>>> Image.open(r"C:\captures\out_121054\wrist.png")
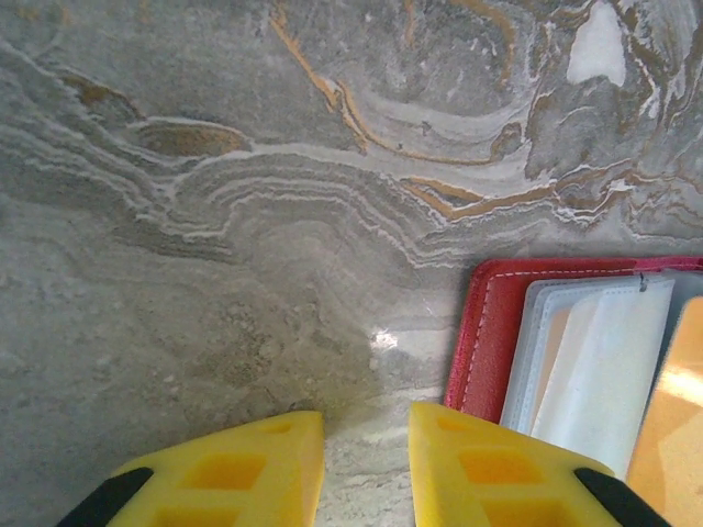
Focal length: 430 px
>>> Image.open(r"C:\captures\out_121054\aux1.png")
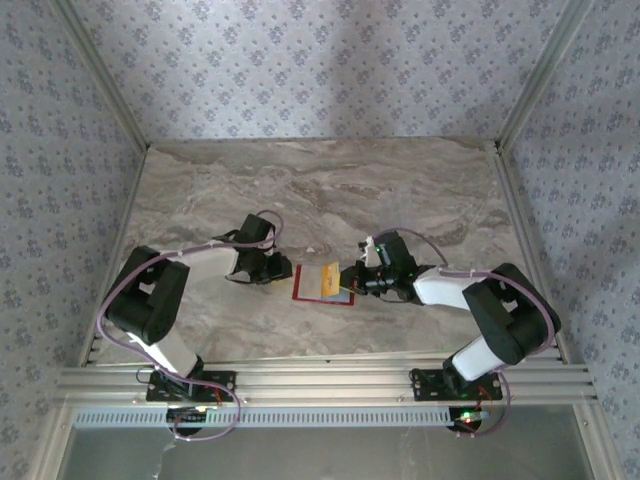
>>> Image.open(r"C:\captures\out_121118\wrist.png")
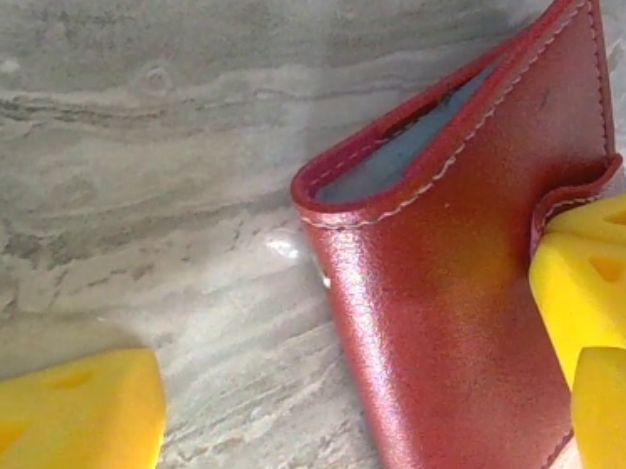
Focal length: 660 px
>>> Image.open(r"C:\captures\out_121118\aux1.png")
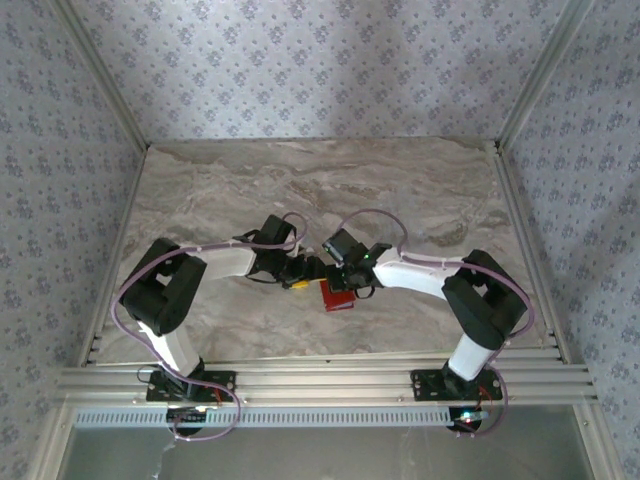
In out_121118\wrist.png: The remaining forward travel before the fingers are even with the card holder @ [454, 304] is 1.8 cm.
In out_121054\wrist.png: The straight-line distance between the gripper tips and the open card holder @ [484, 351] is 3.3 cm.
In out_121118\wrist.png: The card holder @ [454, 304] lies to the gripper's right.
